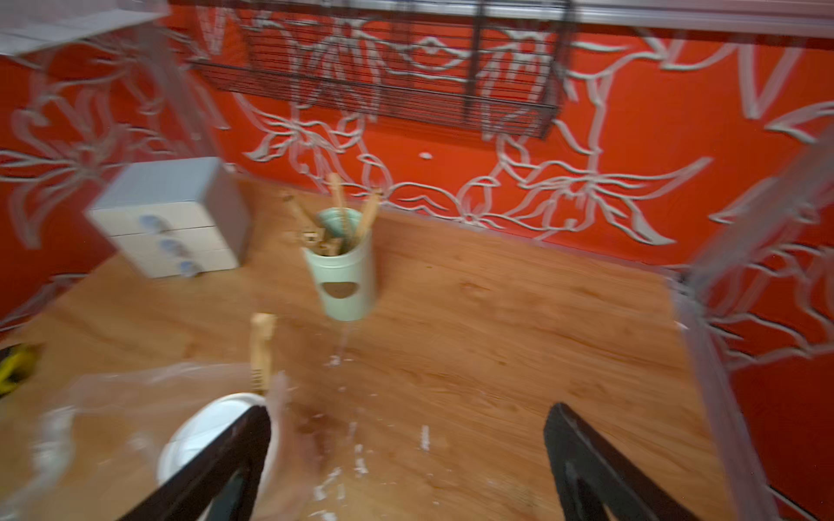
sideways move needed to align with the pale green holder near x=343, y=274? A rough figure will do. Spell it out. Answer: left by ten centimetres
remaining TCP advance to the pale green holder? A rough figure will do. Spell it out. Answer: thirty-one centimetres
